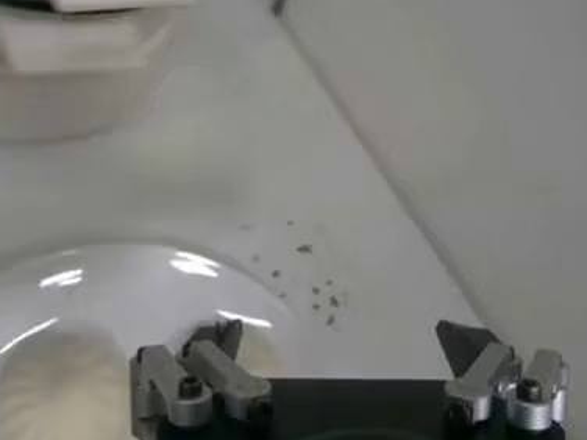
please estimate depth for the plate at 0,319
[1] 33.1 cm
[2] 49.3 cm
[3] 73.2 cm
1
Let me know whether the spot at 278,130 is farther from the camera than 70 cm.
[1] Yes
[2] No
2
the spot at 163,320 or the spot at 344,281 nearer to camera
[1] the spot at 163,320
[2] the spot at 344,281
1
How far off is the spot at 453,412 from whoever took this picture?
[1] 3.2 cm
[2] 31.3 cm
[3] 14.6 cm
[4] 6.9 cm
3
Distance of the spot at 508,86 from camera < 24 cm?
[1] Yes
[2] No
2
How far do you reckon the spot at 453,412 is from the plate at 0,319?
[1] 20.3 cm
[2] 29.6 cm
2
Can you tell how far the spot at 500,142 is from the camera?
[1] 18.0 cm
[2] 47.0 cm
[3] 29.1 cm
2
In this picture, how far from the camera is the spot at 233,244?
[1] 43.8 cm
[2] 90.5 cm
1
